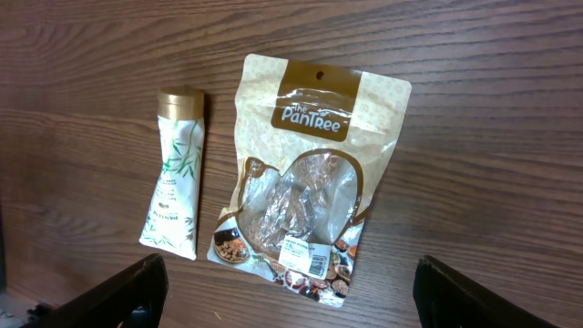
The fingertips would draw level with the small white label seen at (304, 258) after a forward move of 154 millimeters.
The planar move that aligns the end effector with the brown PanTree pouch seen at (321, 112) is 28 millimeters to the right and 2 millimeters up.
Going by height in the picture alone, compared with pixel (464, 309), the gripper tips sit higher.
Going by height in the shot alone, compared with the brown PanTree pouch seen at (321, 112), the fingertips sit lower.
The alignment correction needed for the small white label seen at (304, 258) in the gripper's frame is 15 millimeters to the right and 136 millimeters down.
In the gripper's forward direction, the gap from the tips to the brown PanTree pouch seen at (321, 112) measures 189 millimeters.
